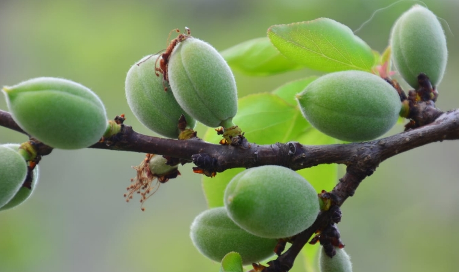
(1) How wide is the dried flower remnant seen at <150, 178>, so I know how far to open the claw? Reply in plain English.
Solution: 0.6 centimeters, roughly.
(2) What is the longest dimension of the green unripe fruit seen at <57, 112>? Reply in plain English.
Solution: 1.8 centimeters.
(3) Given the green unripe fruit seen at <57, 112> and the dried flower remnant seen at <150, 178>, return the one farther from the camera. Reply in plain English.
Solution: I think the dried flower remnant.
